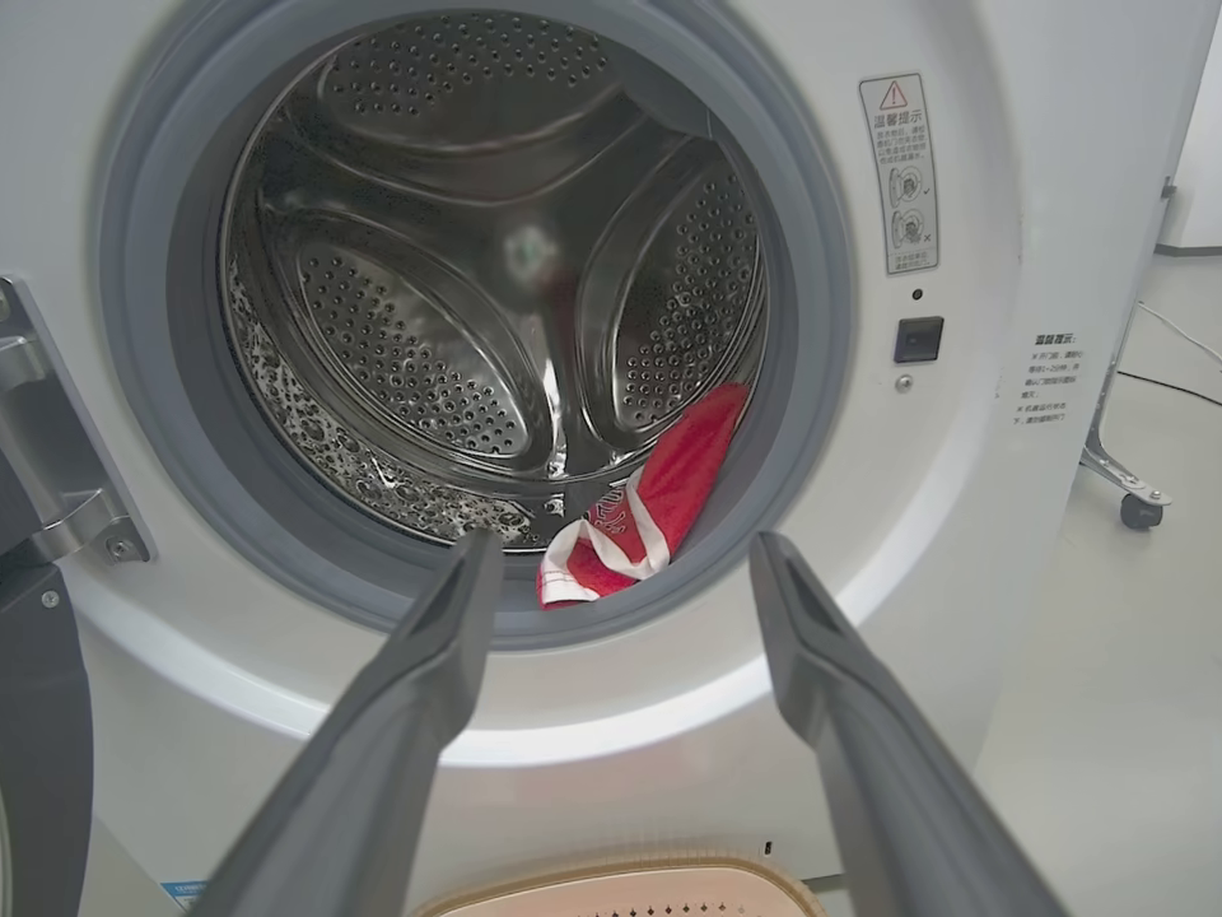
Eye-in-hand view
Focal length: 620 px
The true length of the red cloth seen at (616, 545), not its pixel size, is 12.9cm.
Going straight from the perforated steel drum seen at (498, 284) to the red cloth seen at (616, 545) covers 38.9cm.
Along the camera's viewing axis, the perforated steel drum seen at (498, 284) is 60.5cm out.
In terms of distance to the camera, between the red cloth seen at (616, 545) and the washing machine seen at (306, 269) the larger belongs to the washing machine.
